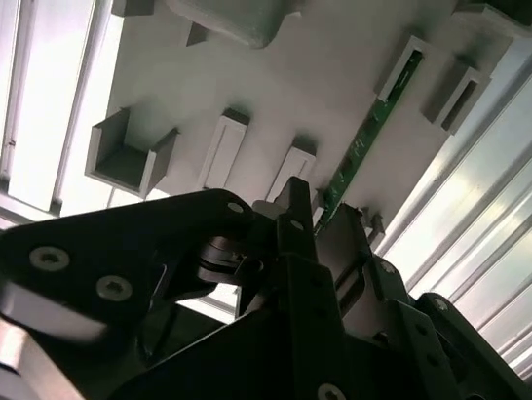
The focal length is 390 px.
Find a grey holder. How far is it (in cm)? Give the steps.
Position in the image: (126, 168)
Edges: (91, 135), (167, 167)
Size in pixels = √((167 − 91)² + (167 − 135)²) = 82 px
Actual size ≈ 4.8 cm
Depth = focal length × actual size / size in pixels = 390 × 4.8 / 82 = 22.8 cm
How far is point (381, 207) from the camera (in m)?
0.273
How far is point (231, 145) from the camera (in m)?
0.246
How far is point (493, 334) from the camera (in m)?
0.342
